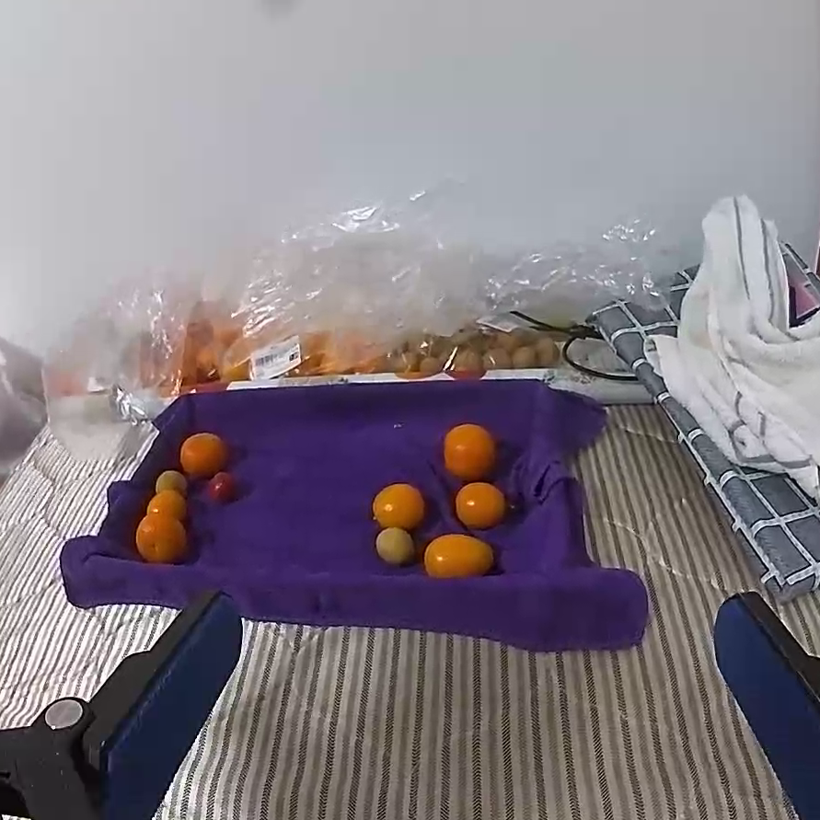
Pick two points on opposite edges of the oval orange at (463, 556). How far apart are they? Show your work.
Actual span ≈ 4.3 cm
Endpoints: (422, 556), (493, 556)
Apparent span = 493 − 422 = 71 px
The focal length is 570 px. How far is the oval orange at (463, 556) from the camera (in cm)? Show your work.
Depth = focal length × actual span ÷ apparent span = 570 × 4.3 ÷ 71 = 34.5 cm
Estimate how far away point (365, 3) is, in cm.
42.1
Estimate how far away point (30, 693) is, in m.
0.274
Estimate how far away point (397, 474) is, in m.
0.431
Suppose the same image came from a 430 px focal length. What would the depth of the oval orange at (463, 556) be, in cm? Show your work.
Depth = focal length × actual span ÷ apparent span = 430 × 4.3 ÷ 71 = 26.0 cm
